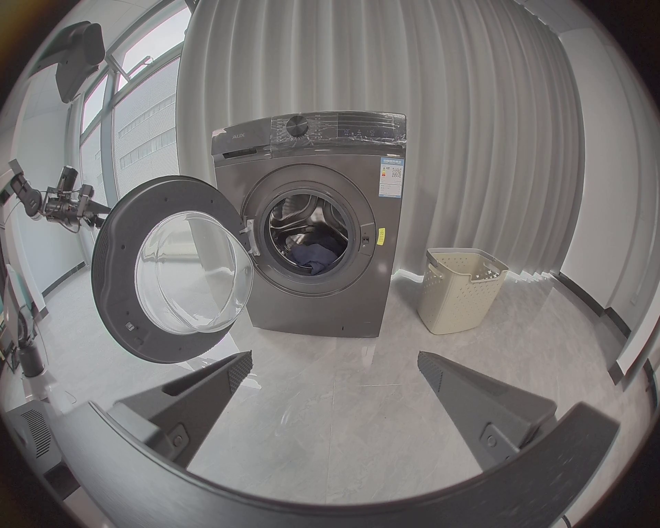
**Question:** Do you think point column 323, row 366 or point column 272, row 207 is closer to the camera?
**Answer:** Point column 272, row 207.

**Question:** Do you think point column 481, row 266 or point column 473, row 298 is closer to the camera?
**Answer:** Point column 473, row 298.

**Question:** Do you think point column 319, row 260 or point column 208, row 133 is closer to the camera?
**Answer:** Point column 319, row 260.

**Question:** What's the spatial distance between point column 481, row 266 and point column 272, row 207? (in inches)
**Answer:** 40.5 inches.

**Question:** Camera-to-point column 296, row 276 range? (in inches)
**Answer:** 24.9 inches.

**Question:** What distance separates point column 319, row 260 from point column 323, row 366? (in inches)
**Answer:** 16.3 inches.

